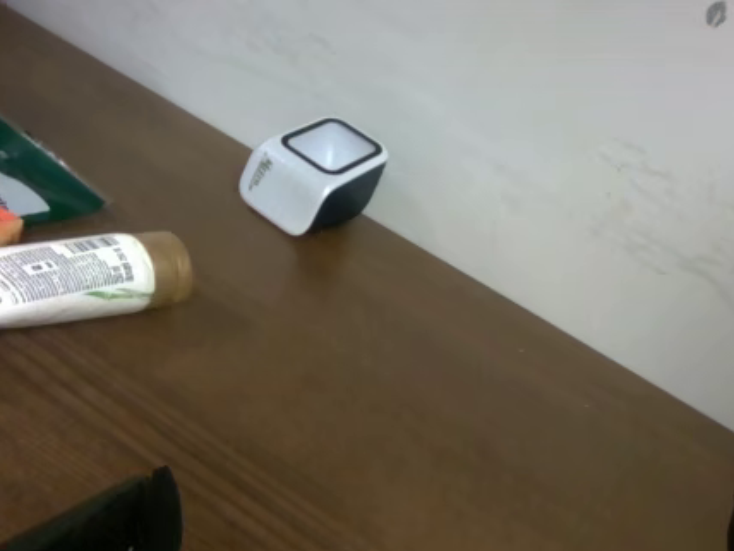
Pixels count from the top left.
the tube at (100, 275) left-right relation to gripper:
left
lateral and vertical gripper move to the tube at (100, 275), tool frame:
0.19 meters left, 0.04 meters down
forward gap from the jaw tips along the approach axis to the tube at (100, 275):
0.21 meters
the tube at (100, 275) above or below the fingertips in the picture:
above
